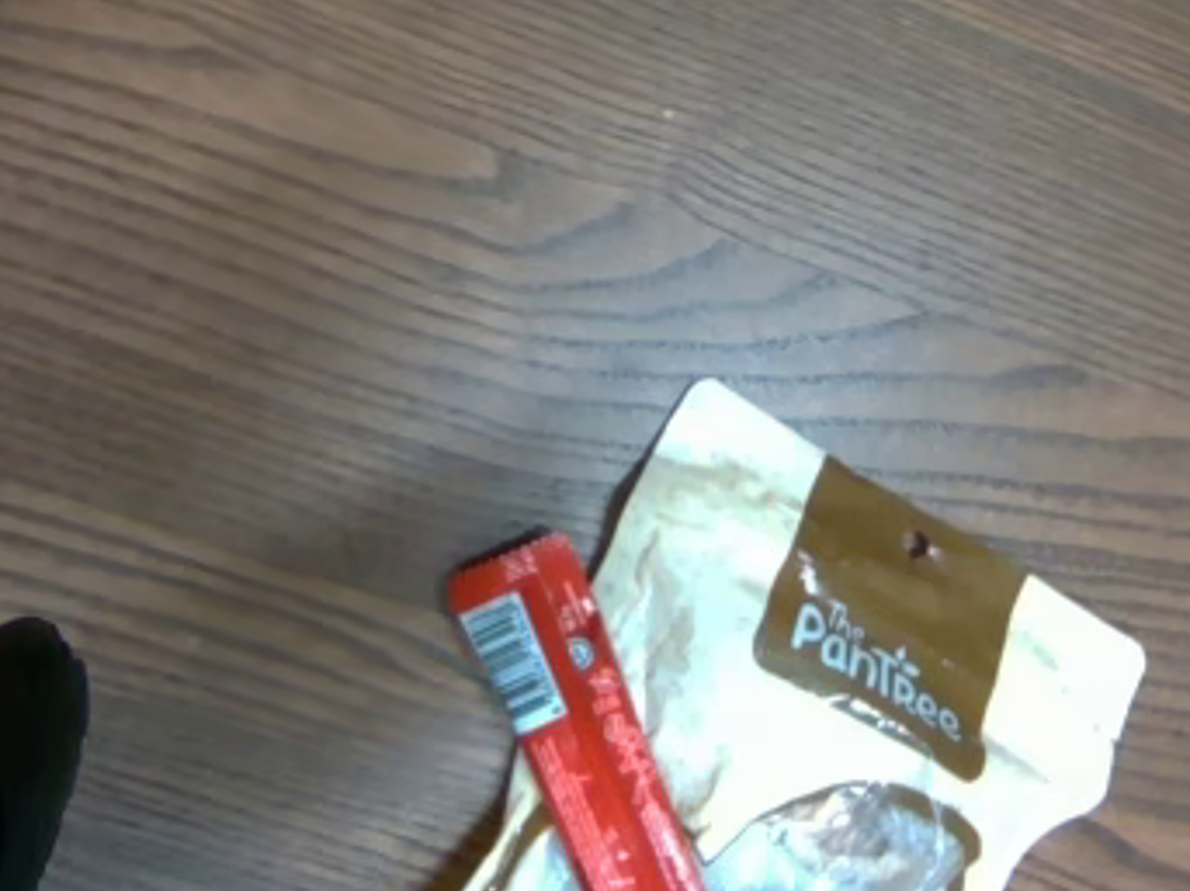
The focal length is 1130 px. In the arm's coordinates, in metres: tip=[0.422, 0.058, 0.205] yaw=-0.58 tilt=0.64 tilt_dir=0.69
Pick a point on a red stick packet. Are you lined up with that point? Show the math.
Red stick packet: at (522, 594)
Going straight down, the gripper lands at: (484, 532)
Error right in the image ≈ 0.009 m
Error up in the image ≈ -0.014 m
Image right, in the arm's axes = (cos(yaw), sin(yaw)) = (cos(-0.58), sin(-0.58)) = (0.836, -0.548)
Image up, in the arm's axes = (-sin(yaw), cos(yaw)) = (0.548, 0.836)
Move = error right * image right + error up * image up = 0.009 * (0.836, -0.548) + (-0.014) * (0.548, 0.836) = (0.000, -0.017) m
New position = tip + move = (0.422, 0.058) + (0.000, -0.017) = (0.422, 0.041) m
Length of the move = sqrt(0.000^2 + (-0.017)^2) = 0.017 m
Lined up (within 0.02 m)? 0.017 < 0.02, so yes
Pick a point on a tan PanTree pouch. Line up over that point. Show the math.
Tan PanTree pouch: at (882, 695)
Going straight down, the gripper lands at: (484, 532)
Error right in the image ≈ 0.101 m
Error up in the image ≈ -0.039 m
Image right, in the arm's axes = (cos(yaw), sin(yaw)) = (cos(-0.58), sin(-0.58)) = (0.836, -0.548)
Image up, in the arm's axes = (-sin(yaw), cos(yaw)) = (0.548, 0.836)
Move = error right * image right + error up * image up = 0.101 * (0.836, -0.548) + (-0.039) * (0.548, 0.836) = (0.063, -0.088) m
New position = tip + move = (0.422, 0.058) + (0.063, -0.088) = (0.485, -0.030) m
Length of the move = sqrt(0.063^2 + (-0.088)^2) = 0.108 m
Already lined up (within 0.02 m)? 0.108 >= 0.02, so no
